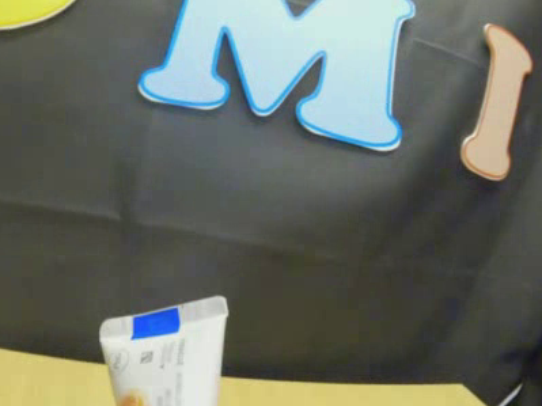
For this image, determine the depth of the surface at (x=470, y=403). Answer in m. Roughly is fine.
approx. 0.69 m
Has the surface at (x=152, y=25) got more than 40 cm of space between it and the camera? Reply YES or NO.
YES
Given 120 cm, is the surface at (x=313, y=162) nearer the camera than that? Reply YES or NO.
YES
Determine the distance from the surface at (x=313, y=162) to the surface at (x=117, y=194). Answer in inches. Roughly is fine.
approx. 13 in
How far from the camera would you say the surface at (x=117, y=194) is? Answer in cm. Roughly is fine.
approx. 63 cm
